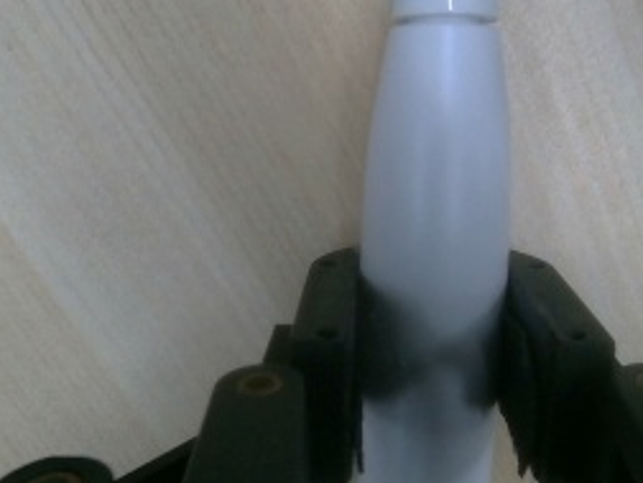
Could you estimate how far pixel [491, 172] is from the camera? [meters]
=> about 0.075m
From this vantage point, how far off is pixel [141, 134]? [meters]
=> about 0.105m
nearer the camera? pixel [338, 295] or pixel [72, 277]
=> pixel [338, 295]
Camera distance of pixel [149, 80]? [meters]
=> about 0.103m
